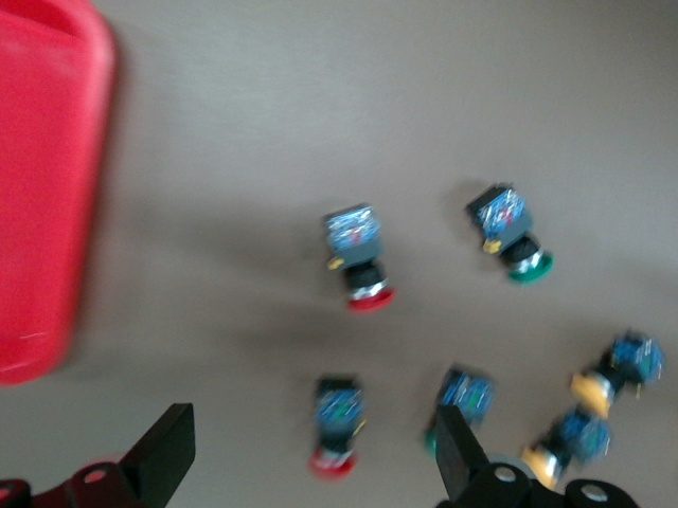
1. Operator question: how far should I jog the arm left/right and up/down to center on the red tray seen at 57,53?
A) 173 millimeters to the left / 185 millimeters up
B) 173 millimeters to the right / 185 millimeters up
C) 173 millimeters to the left / 185 millimeters down
D) 173 millimeters to the right / 185 millimeters down
A
2. how far in front of the tool tip is the red tray seen at 57,53, along the approach
A) 115 millimeters
B) 61 millimeters
A
